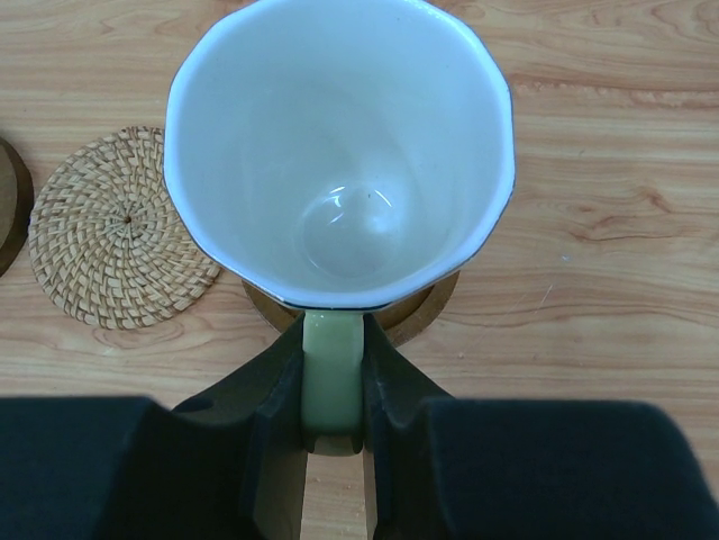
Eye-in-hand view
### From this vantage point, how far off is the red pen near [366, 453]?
The camera can't see the red pen from here.

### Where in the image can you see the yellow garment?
I can't tell, because I don't see any yellow garment.

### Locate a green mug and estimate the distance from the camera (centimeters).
[338, 147], 14.3 cm

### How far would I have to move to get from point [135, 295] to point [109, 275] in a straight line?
Taking depth into account, point [135, 295] and point [109, 275] are 1.8 cm apart.

